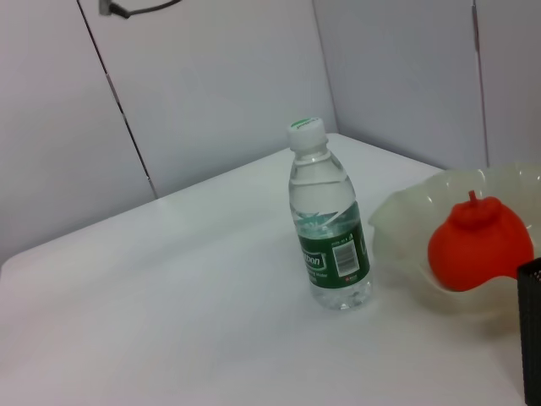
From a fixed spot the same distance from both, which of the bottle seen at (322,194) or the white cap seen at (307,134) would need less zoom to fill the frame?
the bottle
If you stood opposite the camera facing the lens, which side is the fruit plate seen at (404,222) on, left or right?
left
